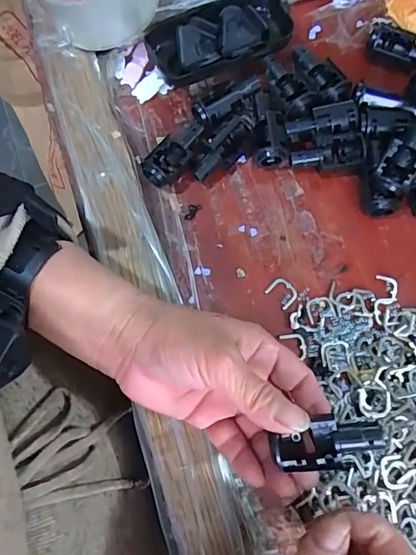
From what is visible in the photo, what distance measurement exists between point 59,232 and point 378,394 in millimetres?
222

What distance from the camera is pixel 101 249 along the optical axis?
0.996ft

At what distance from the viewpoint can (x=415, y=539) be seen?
28.6 cm

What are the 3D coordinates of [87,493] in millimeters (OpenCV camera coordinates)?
(-67, 119, 256)

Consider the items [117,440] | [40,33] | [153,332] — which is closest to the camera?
[153,332]

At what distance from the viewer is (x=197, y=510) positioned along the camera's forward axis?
276 millimetres

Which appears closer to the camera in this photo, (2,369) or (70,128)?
(2,369)

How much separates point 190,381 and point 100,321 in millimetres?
57

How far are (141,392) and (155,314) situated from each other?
0.045 metres

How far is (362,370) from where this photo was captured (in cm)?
30.5

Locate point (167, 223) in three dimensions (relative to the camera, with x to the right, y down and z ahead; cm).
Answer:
(-3.0, -3.9, 32.4)

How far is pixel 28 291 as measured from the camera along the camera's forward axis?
0.251m

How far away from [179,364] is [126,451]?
119 mm

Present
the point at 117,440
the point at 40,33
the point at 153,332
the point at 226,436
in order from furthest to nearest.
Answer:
the point at 40,33 > the point at 117,440 > the point at 226,436 > the point at 153,332

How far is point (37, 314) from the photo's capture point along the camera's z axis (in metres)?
0.255

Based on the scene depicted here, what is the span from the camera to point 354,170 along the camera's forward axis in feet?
1.117

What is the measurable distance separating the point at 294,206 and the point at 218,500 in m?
0.201

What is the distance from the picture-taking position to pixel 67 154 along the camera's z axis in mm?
318

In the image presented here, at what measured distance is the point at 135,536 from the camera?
284mm

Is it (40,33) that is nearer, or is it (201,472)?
(201,472)

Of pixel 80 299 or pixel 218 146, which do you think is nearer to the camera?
pixel 80 299

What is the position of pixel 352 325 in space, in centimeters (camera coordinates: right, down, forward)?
(9.7, 3.1, 31.3)

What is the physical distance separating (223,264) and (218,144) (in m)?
0.087
